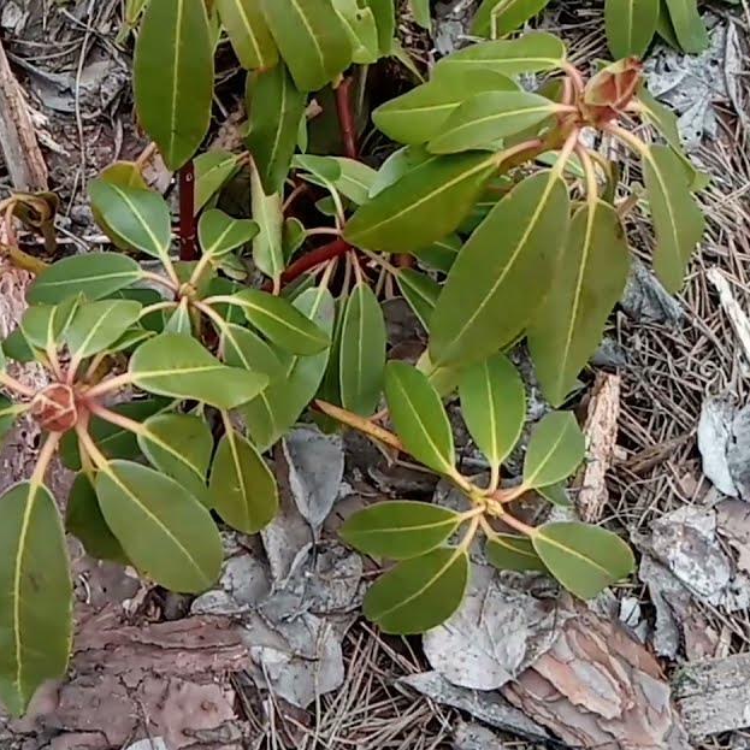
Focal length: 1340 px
Seen from the camera, the spot at 538,715 lies at a depth of 27.7 inches.
The Euclidean distance from the decaying wood log at 61,724 to the drooping leaf at 19,596 measures 5.8 inches.
The range from the camera to the drooping leaf at 19,596 is 21.1 inches.
From the camera's viewpoint, the farther of the spot at 538,238 and the spot at 629,30 is the spot at 629,30.
The decaying wood log at 61,724 lies at roughly 26.1 inches from the camera.
The spot at 629,30 and the spot at 585,235 are 9.5 inches apart.
In camera coordinates, the spot at 585,235 has a depth of 21.7 inches.
